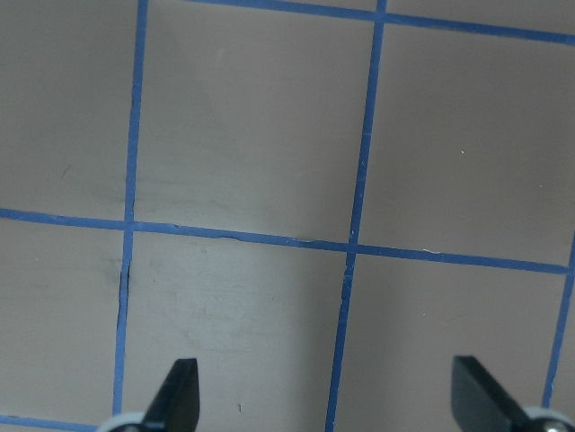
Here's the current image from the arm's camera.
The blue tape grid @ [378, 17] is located 376 mm from the end effector's fingertips.
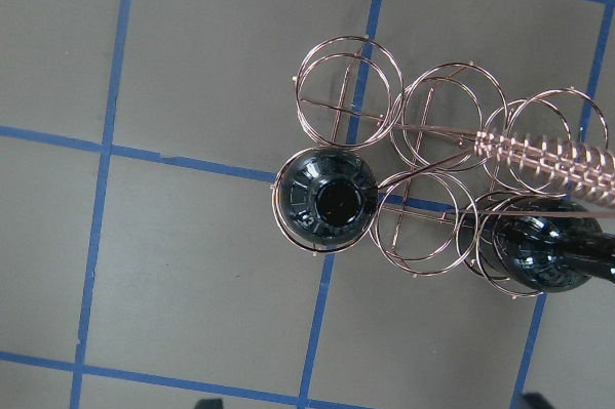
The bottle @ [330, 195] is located 114 mm from the end effector's fingertips.
